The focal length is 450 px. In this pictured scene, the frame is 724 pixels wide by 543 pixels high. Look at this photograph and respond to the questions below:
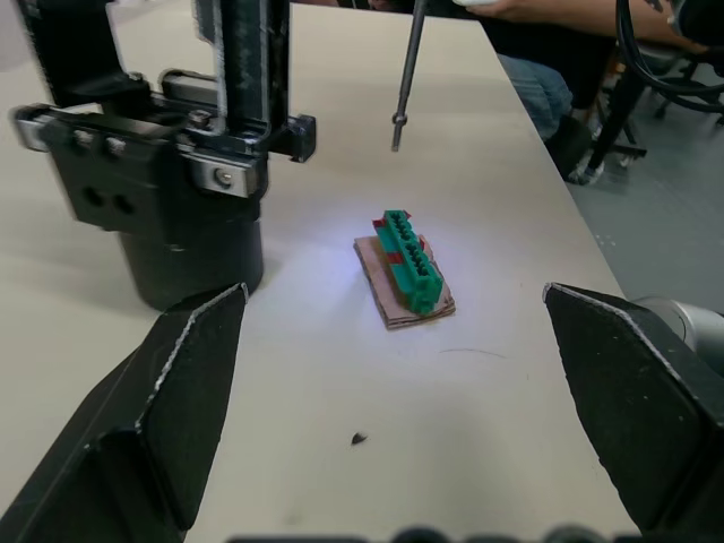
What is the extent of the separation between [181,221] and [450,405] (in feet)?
0.308

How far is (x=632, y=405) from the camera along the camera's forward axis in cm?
7.1

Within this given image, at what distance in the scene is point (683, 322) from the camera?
0.906 feet

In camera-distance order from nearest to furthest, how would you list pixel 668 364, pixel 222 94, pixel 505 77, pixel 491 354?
pixel 668 364
pixel 222 94
pixel 491 354
pixel 505 77

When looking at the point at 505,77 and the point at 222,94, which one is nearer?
the point at 222,94

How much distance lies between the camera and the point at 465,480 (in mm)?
117

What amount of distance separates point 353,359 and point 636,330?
0.295ft

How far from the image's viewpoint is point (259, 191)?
0.441 feet

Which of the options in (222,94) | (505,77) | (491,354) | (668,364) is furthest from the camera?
(505,77)

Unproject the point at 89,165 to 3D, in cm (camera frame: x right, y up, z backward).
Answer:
(-7.0, 2.6, -11.3)

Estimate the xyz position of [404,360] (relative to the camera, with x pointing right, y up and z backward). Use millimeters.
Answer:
(13, -30, -147)

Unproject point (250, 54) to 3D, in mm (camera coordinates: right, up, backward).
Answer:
(-27, 51, -107)

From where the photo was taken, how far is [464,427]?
0.129 meters

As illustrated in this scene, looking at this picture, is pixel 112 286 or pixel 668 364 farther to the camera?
pixel 112 286

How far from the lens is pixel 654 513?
0.065 meters

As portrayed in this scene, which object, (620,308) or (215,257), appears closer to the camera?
(620,308)

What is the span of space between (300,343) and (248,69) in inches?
3.33

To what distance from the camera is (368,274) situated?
0.572ft

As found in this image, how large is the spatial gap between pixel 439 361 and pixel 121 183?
10.6cm

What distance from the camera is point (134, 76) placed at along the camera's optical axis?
0.142m

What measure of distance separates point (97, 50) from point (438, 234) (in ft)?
0.467

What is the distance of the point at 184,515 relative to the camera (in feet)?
0.219

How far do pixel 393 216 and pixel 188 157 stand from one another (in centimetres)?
9.2
